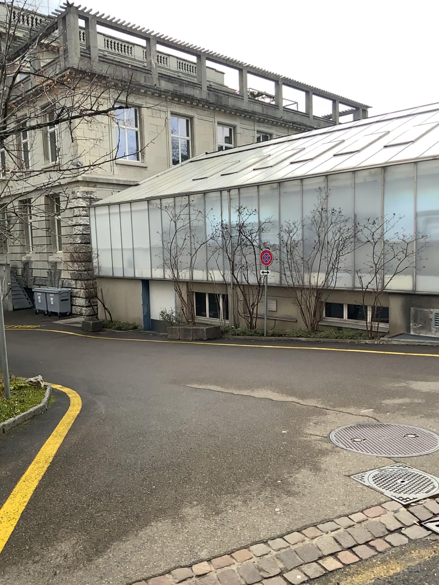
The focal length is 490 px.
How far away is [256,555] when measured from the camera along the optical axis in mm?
2549

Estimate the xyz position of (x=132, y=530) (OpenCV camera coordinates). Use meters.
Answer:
(-0.50, 1.41, 2.81)

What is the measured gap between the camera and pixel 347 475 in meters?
3.48

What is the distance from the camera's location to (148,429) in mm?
4695

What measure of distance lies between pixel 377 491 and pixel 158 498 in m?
1.44

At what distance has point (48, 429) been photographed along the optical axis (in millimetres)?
4738

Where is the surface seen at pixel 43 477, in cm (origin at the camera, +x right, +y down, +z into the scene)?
(-130, 142, 361)

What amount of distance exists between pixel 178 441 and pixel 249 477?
1.03 meters

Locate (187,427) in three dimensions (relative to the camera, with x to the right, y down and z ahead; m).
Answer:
(-0.30, 1.38, 4.75)

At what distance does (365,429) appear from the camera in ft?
14.6

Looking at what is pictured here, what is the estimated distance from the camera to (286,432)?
4484 mm

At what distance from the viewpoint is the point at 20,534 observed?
9.23 ft

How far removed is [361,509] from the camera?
300 cm

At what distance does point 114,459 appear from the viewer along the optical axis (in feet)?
12.9
